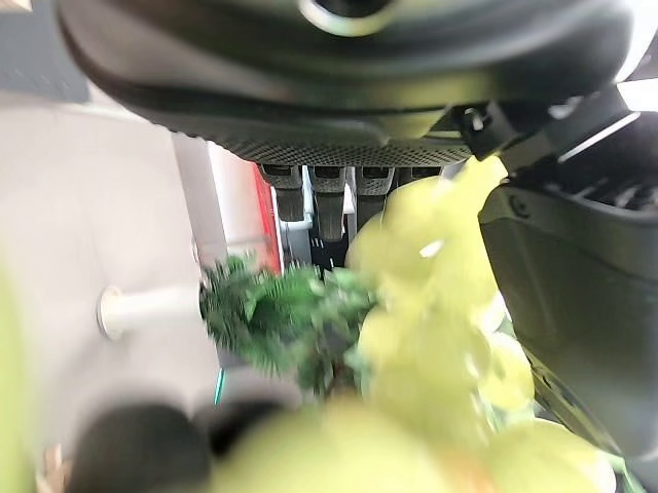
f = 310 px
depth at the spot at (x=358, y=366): 12 centimetres
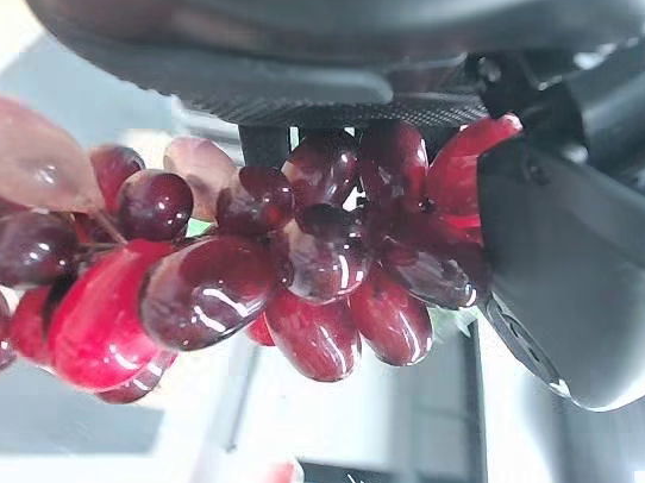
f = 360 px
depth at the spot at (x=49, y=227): 9 centimetres
